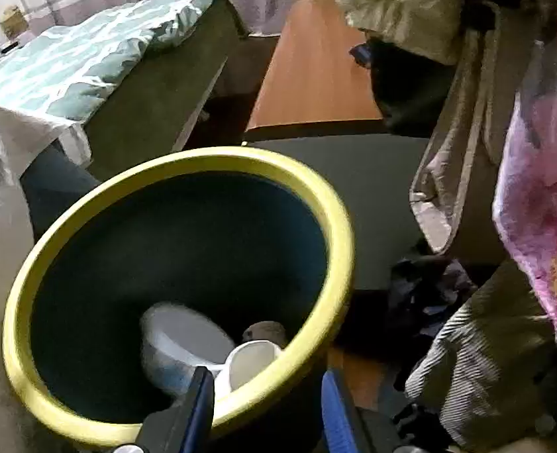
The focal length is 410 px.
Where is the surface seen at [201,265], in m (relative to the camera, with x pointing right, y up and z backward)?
(-0.071, -0.036, -0.370)

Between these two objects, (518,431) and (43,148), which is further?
(43,148)

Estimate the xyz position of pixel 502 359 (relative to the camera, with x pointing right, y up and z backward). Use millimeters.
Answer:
(191, -107, -294)

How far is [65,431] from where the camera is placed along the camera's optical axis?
16.1 centimetres

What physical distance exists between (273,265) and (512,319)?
206mm

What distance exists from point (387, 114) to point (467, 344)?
23.3 cm

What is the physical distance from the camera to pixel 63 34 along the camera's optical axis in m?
1.844

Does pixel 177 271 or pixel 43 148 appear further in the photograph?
pixel 43 148

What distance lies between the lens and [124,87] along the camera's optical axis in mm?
1048

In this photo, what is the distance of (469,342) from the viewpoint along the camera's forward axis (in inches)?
12.60

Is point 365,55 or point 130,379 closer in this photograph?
point 130,379

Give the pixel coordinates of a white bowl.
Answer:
(185,336)

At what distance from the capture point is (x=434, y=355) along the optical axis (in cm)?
38.6

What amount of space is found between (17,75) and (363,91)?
1.593m

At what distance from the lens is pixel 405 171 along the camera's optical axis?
0.592m

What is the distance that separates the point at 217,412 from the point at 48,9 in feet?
11.737

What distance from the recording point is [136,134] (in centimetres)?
109.6

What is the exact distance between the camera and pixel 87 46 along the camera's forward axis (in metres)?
1.392
